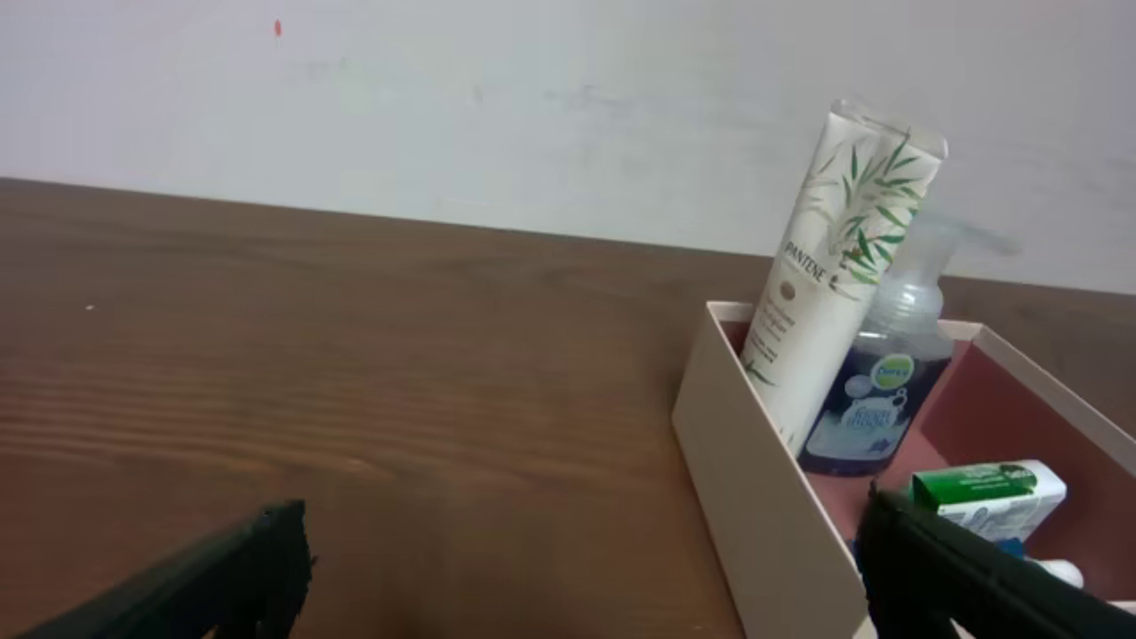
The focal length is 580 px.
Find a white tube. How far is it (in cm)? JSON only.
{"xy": [877, 158], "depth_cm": 24.5}
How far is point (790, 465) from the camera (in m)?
0.228
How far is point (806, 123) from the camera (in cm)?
57.4
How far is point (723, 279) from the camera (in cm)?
58.6
